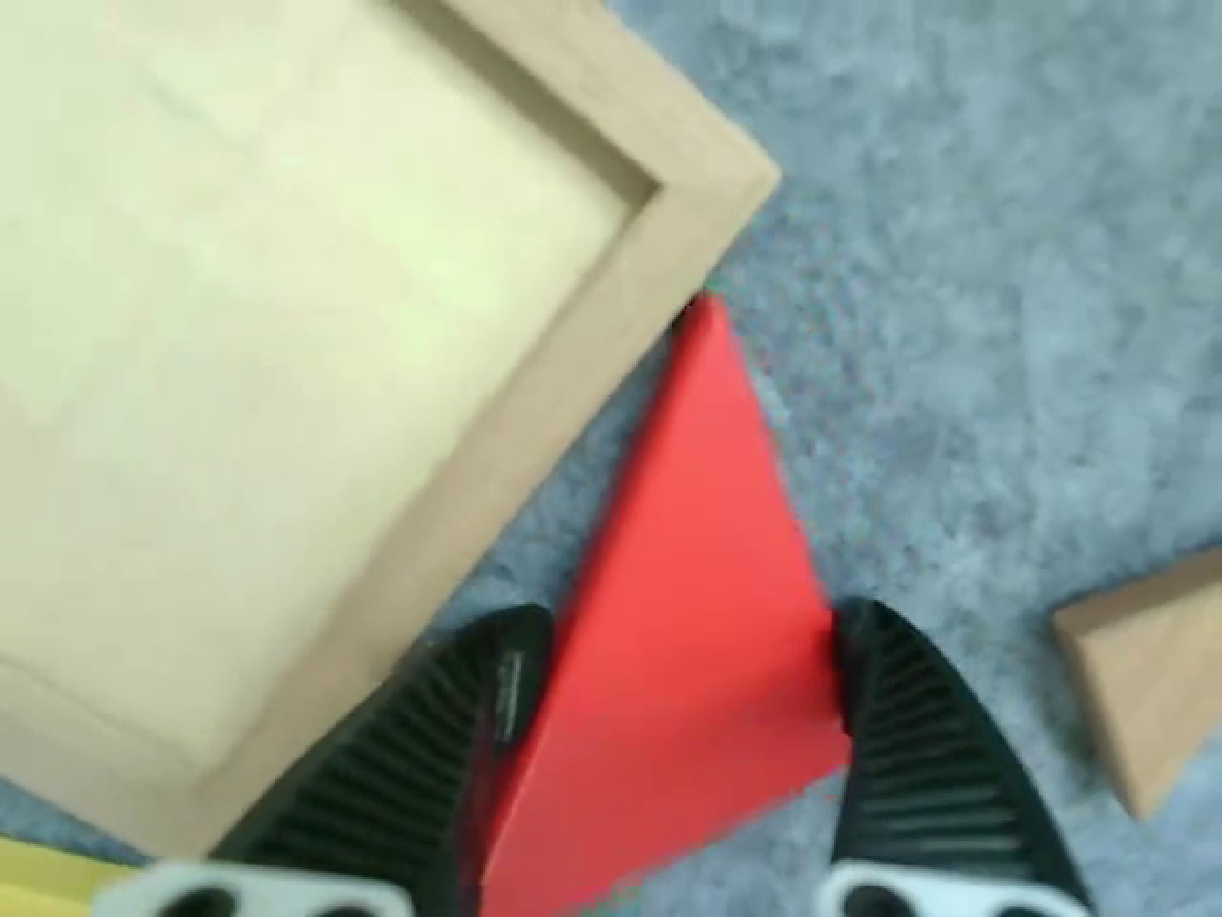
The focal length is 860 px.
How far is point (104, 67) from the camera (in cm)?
9.2
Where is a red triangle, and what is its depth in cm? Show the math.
Location: (690, 711)
Edge pixels: (574, 598), (835, 691)
Span in pixels = sqrt((835 - 574)^2 + (691 - 598)^2) = 277 px
Actual span: about 3.7 cm
Distance = focal length * actual span / span in pixels = 860 * 3.7 / 277 = 11.5 cm
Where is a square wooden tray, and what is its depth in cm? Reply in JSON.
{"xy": [346, 253], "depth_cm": 9.9}
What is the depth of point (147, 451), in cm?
10.7
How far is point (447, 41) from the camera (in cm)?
9.1
